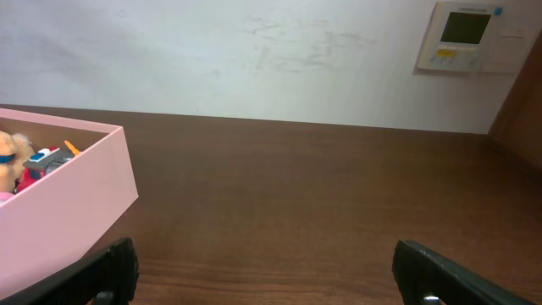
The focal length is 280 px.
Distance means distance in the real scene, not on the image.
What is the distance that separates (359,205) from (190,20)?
0.448 m

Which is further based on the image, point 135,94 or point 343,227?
point 135,94

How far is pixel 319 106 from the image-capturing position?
612 mm

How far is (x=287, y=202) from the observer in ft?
1.256

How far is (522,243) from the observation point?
34.8cm

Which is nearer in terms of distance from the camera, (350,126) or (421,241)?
(421,241)

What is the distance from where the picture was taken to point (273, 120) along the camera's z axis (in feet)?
2.068

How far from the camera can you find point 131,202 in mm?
359

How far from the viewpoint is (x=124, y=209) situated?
1.135ft

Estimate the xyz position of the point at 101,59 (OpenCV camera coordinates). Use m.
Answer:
(-0.341, -0.187, 0.555)

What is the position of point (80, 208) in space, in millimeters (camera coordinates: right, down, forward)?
(-185, 56, 267)

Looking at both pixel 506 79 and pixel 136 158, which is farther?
pixel 506 79

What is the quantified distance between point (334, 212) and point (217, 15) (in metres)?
0.412

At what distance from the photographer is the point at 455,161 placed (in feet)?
1.727

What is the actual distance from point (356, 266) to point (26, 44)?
70.7 centimetres

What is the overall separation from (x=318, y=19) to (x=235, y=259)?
45.0 cm

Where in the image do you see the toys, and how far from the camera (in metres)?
(38,161), 0.299 metres

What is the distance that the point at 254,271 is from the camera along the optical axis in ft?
0.931
